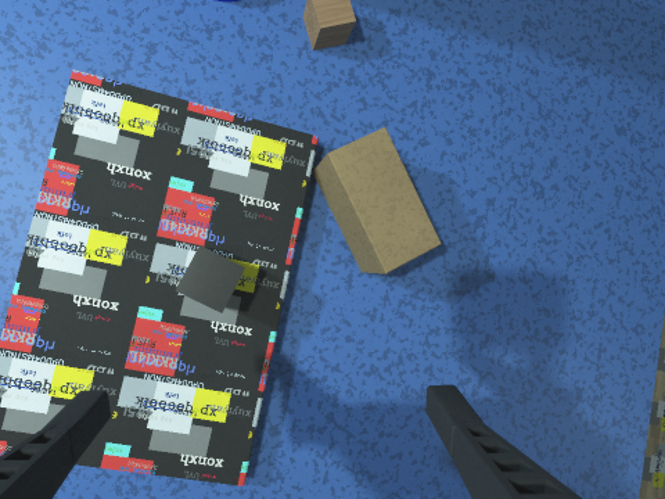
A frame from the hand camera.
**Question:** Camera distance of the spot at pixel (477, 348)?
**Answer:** 0.309 meters.

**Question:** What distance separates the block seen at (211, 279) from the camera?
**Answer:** 0.213 meters.

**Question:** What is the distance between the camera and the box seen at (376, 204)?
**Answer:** 0.239 meters.

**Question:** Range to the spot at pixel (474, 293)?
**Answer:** 0.310 meters.

